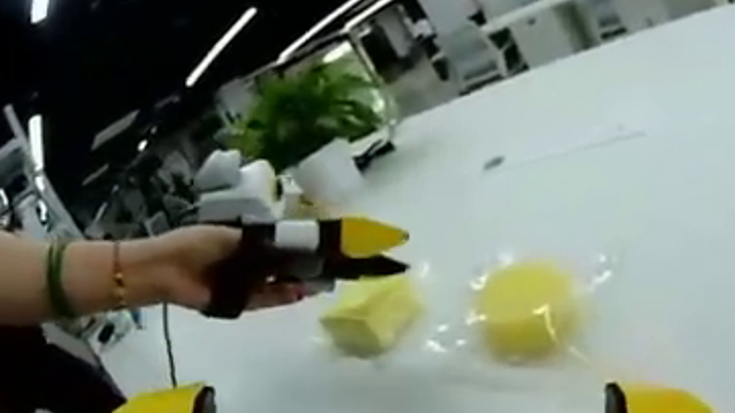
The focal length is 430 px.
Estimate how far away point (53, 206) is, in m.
1.80
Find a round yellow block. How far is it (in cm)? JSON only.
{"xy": [530, 302], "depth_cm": 29.7}
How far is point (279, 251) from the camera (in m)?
0.33
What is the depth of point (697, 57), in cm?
58.9
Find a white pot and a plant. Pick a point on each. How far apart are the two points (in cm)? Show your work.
White pot: pixel (330, 178), depth ≈ 94.6 cm
Plant: pixel (312, 106), depth ≈ 89.8 cm
Gap in the image plane ≈ 15.6 cm
Depth gap = 94.6 − 89.8 = 4.8 cm
Total distance = √(gap in the image plane² + depth gap²) = √(15.6² + 4.8²) = 16.3 cm
